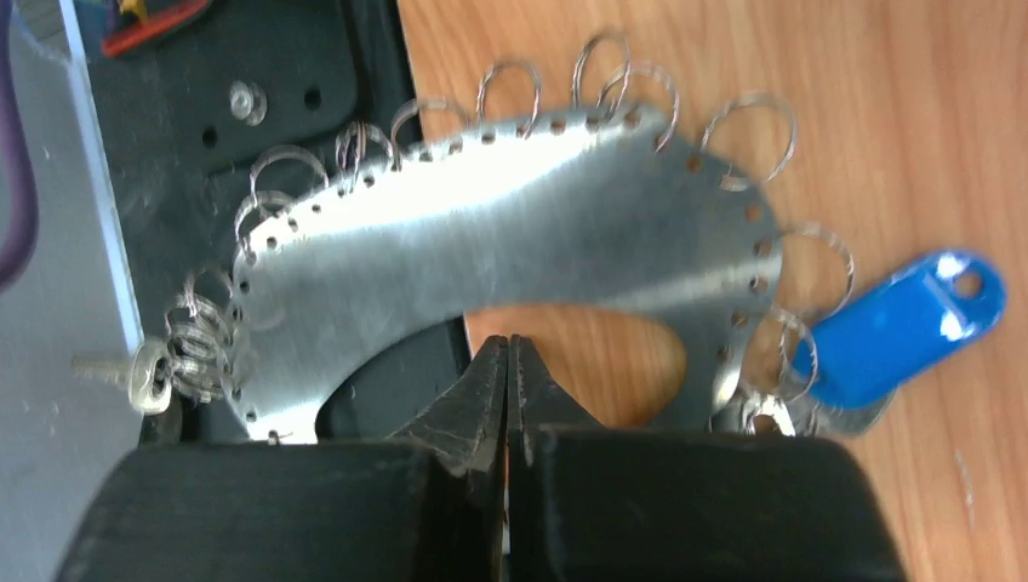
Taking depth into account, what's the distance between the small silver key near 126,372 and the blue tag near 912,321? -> It comes to 24.4 centimetres.
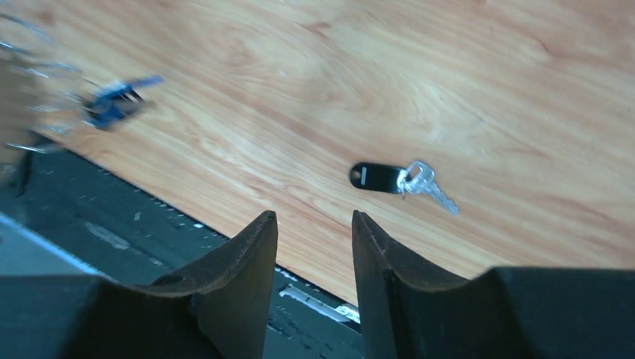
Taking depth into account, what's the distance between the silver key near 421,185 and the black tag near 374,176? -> It comes to 3.8 centimetres.
